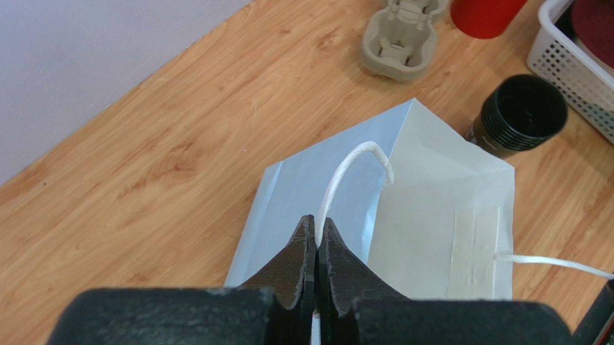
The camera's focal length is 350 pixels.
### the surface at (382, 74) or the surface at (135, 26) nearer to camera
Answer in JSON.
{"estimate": "surface at (135, 26)"}

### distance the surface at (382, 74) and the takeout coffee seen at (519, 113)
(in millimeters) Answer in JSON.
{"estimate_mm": 212}

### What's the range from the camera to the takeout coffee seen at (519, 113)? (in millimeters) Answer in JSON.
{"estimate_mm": 463}

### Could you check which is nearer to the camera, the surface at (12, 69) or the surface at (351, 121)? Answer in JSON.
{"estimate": "surface at (12, 69)"}

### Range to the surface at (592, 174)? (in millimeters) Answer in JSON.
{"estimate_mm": 513}

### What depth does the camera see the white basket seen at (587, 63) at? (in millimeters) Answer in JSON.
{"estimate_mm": 456}

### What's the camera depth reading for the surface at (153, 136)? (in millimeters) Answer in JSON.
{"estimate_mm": 528}

